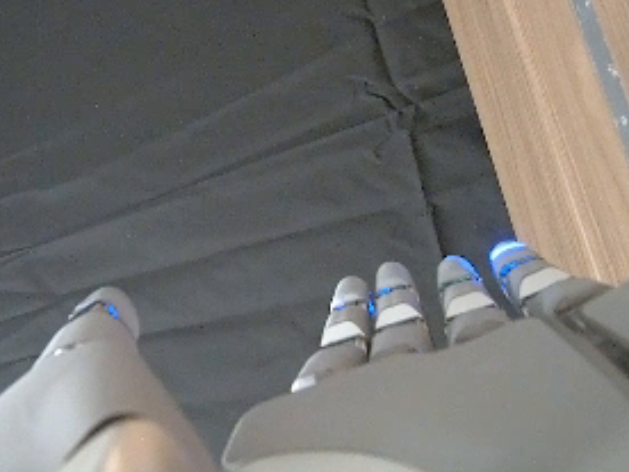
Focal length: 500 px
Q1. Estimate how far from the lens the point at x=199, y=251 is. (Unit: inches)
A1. ~27.5 in.

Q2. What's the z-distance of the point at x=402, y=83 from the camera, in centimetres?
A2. ~63.1 cm.

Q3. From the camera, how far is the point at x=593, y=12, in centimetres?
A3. ~26.6 cm.

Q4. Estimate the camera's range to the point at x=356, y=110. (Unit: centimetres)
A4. ~64.7 cm.

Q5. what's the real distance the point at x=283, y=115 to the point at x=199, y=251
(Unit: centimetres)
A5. ~21.0 cm.

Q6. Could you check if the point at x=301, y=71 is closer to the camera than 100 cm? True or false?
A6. True.

